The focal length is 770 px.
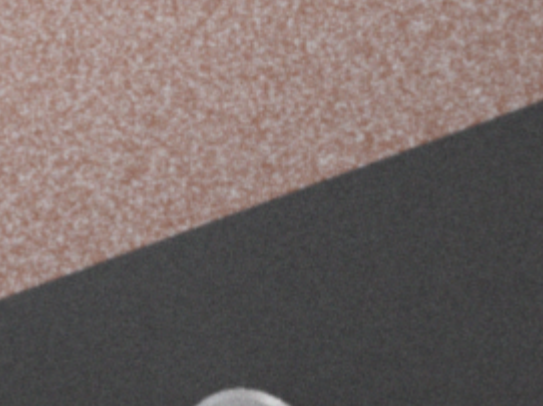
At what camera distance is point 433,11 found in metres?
1.462

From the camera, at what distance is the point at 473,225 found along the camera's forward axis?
0.508m

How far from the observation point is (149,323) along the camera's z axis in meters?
0.499

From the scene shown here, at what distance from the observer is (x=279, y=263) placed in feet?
1.662

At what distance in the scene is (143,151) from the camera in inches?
55.74

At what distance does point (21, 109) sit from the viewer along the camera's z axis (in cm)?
145.0

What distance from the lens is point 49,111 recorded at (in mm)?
1446
